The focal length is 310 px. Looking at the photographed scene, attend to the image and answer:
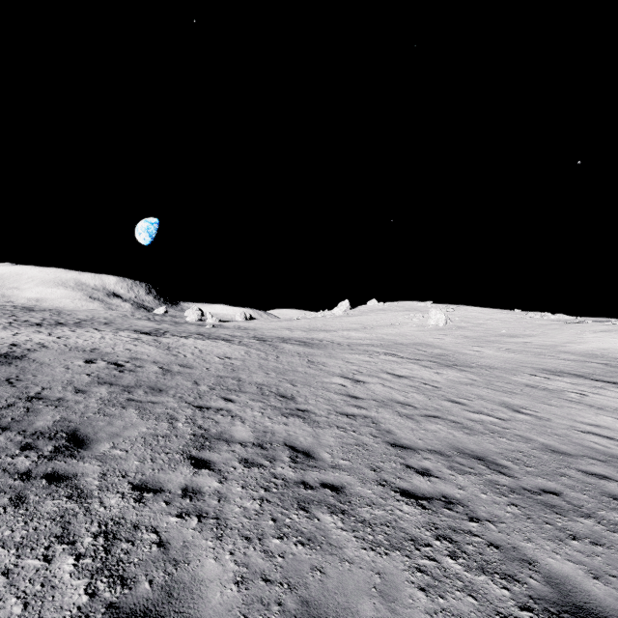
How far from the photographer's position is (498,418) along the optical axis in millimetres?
10148

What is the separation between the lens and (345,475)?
5.50m

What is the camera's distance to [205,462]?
5.45m

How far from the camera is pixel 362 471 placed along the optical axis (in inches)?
225

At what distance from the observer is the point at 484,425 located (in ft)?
30.6

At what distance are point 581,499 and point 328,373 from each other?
10.5m

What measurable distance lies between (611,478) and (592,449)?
1.94m

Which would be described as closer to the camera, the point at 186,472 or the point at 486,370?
the point at 186,472

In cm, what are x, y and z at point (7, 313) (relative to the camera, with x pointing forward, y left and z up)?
(3812, 3723, -54)

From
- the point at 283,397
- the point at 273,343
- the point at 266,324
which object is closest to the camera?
the point at 283,397

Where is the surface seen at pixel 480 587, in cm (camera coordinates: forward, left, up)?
(331, -184, -298)

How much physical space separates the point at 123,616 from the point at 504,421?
1076cm

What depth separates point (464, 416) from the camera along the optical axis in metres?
10.0

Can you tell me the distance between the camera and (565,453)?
771 centimetres

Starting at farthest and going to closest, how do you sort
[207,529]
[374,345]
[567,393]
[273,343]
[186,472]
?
[374,345] > [273,343] > [567,393] > [186,472] > [207,529]

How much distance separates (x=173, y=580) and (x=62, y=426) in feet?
16.4

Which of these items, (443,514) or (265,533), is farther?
(443,514)

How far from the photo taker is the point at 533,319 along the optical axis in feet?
147

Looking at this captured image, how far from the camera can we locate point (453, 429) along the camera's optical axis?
872cm

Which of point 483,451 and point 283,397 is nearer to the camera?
point 483,451

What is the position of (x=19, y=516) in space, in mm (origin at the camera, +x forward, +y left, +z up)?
(3625, 3393, -2430)

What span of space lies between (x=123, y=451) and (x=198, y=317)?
190 ft

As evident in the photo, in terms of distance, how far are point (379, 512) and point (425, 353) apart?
2211cm
